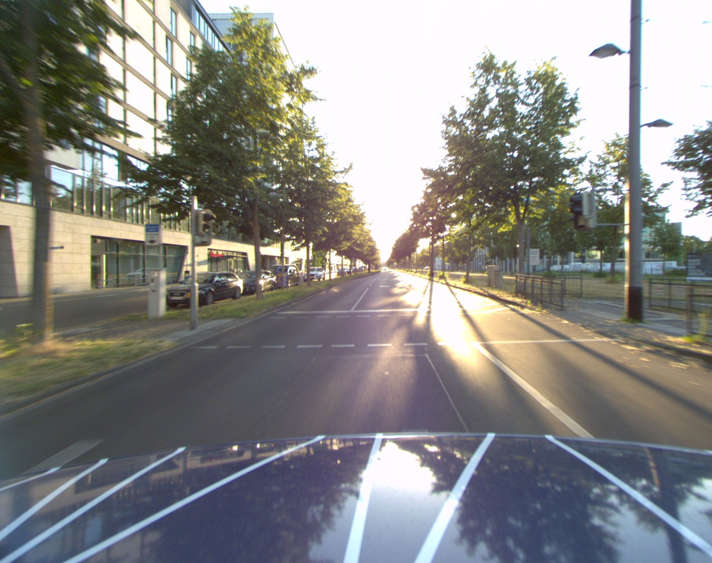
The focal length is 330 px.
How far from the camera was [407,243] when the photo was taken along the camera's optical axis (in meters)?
62.3

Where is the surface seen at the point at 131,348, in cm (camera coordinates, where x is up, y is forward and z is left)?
(-139, 741, 469)

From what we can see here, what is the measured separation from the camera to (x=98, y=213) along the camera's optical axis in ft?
79.0

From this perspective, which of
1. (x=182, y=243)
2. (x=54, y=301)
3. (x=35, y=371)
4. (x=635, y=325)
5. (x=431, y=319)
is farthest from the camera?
(x=182, y=243)

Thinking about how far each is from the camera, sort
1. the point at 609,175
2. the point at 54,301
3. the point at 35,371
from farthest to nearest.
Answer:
1. the point at 609,175
2. the point at 54,301
3. the point at 35,371

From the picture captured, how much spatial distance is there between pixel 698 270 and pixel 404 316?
3343cm

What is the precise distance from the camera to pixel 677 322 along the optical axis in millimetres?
8036

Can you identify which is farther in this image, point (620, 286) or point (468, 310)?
point (620, 286)

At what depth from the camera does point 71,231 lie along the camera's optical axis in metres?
21.0

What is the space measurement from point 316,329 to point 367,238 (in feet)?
145

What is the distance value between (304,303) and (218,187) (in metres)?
6.43

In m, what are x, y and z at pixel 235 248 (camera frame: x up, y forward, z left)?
(4.17, 42.32, 14.81)

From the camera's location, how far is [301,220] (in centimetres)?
2238

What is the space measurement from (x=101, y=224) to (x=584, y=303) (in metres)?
28.1

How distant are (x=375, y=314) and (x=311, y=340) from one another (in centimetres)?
406

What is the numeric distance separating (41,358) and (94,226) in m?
20.8

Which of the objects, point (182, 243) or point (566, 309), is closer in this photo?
point (566, 309)

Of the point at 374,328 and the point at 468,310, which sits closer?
the point at 374,328

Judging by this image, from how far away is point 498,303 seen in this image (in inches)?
517

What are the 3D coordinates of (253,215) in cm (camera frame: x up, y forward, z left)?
(296, 1507, 451)

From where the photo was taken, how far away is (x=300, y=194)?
2160 centimetres

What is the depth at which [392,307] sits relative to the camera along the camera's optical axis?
13.7m

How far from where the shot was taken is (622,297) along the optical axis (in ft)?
45.0
